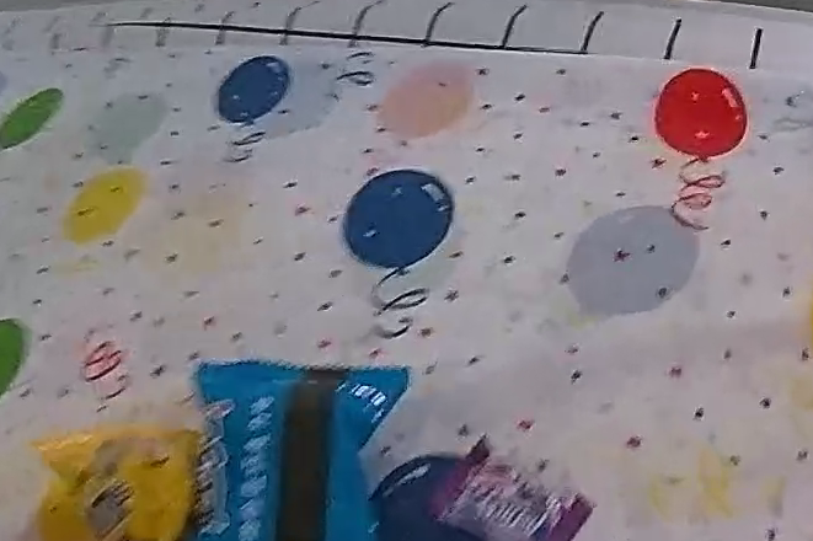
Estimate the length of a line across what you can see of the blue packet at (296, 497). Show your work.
Real span ≈ 4.7 cm
Edges: (198, 493), (369, 500)
Span in the image = sqrt((369 - 198)^2 + (500 - 493)^2) = 171 px
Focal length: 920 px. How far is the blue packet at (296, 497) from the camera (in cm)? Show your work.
Distance = focal length * real span / span in the image = 920 * 4.7 / 171 = 25.3 cm
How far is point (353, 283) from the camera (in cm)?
32.8
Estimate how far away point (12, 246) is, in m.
0.381
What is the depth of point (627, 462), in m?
0.265
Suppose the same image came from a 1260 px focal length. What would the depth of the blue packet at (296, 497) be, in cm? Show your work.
Distance = focal length * real span / span in the image = 1260 * 4.7 / 171 = 34.6 cm
